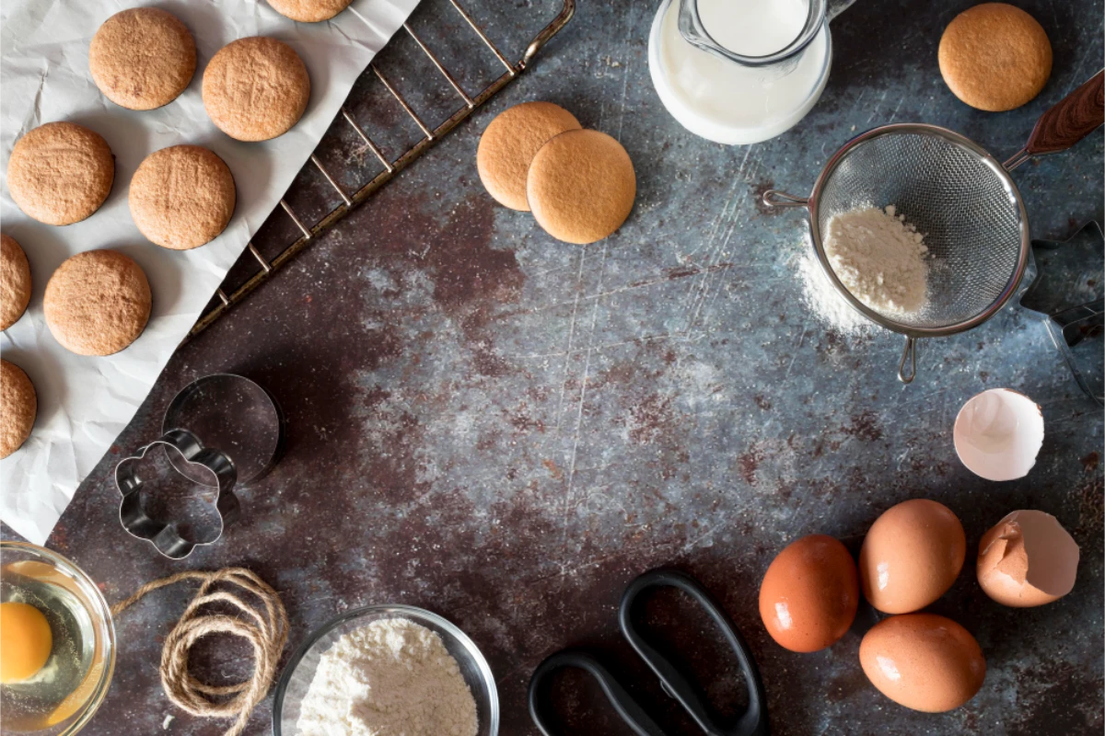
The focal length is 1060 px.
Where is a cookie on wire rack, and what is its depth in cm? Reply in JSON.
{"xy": [255, 88], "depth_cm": 49.3}
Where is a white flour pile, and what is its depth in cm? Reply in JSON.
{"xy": [878, 258], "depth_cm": 48.7}
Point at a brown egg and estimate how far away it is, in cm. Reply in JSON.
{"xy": [923, 661], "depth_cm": 46.7}
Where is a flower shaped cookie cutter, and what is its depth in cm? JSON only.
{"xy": [170, 529], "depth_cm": 51.5}
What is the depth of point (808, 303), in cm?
51.0
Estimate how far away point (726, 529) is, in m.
0.51
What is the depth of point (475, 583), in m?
0.52
